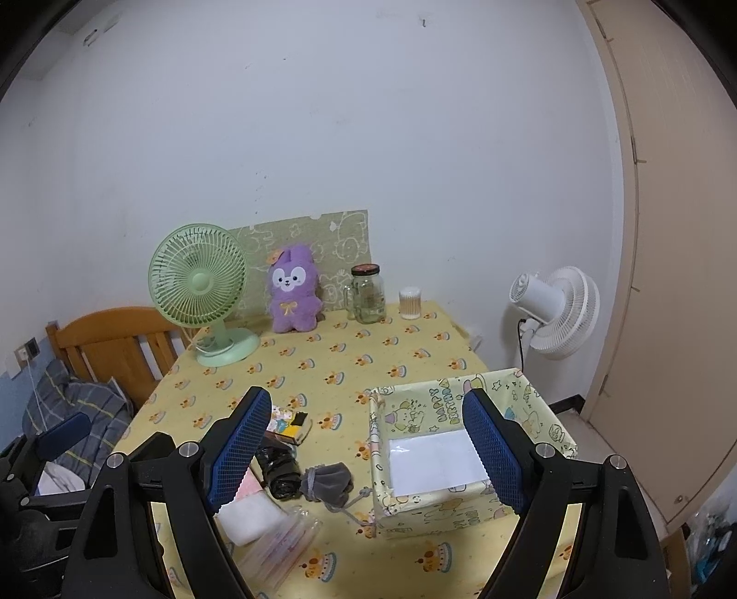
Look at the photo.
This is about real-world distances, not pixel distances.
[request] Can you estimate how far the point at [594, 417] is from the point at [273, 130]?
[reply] Approximately 176.1 centimetres.
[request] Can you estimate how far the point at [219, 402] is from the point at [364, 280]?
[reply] Approximately 43.1 centimetres.
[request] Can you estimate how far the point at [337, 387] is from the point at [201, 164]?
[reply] Approximately 70.5 centimetres.
